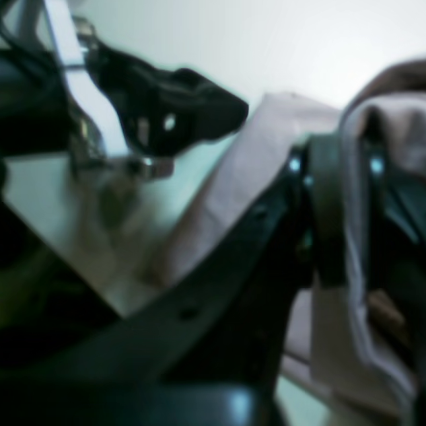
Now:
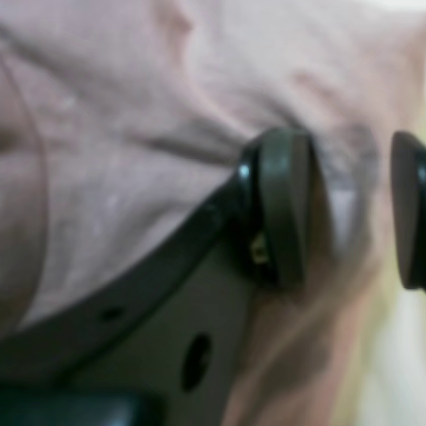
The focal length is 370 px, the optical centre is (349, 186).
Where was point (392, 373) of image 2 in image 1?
out of view
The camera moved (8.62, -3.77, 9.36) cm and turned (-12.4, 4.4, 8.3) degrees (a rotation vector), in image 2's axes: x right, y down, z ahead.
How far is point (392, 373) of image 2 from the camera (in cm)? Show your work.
Match in image 1: out of view, so can't triangulate
Estimated depth: about 15.1 cm
